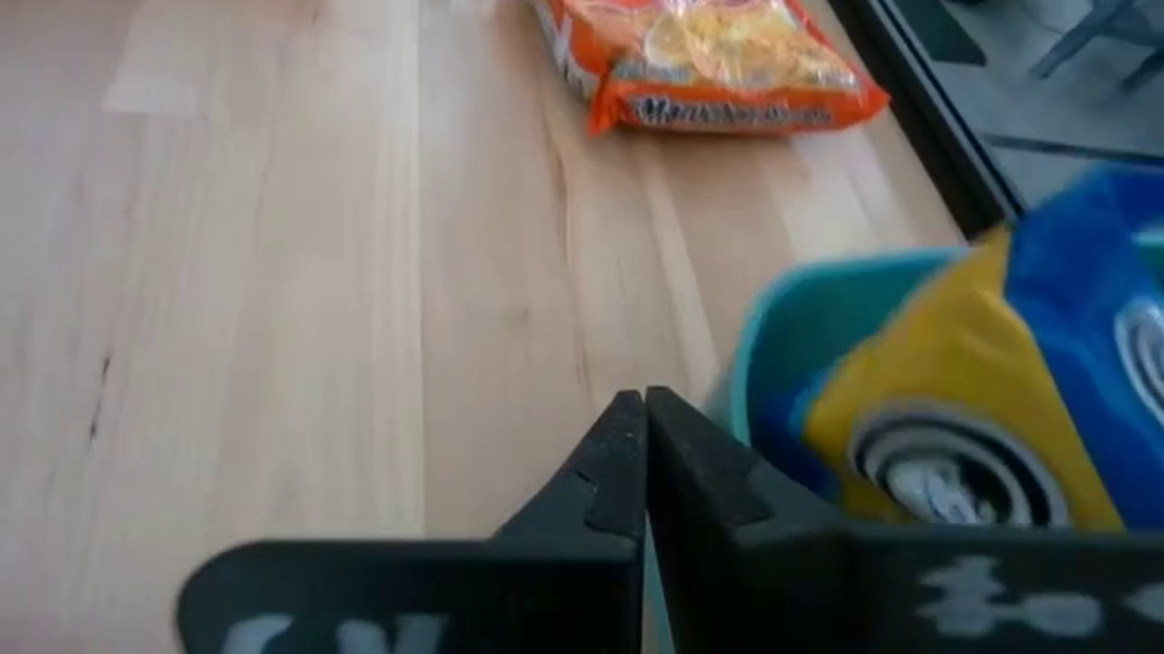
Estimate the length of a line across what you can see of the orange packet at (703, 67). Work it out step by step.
True size ≈ 12.1 cm
Edges: (559, 67), (850, 67)
Size in pixels = 850 − 559 = 291 px
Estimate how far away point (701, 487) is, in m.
0.071
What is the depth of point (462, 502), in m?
0.146
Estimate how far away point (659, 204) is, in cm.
21.8
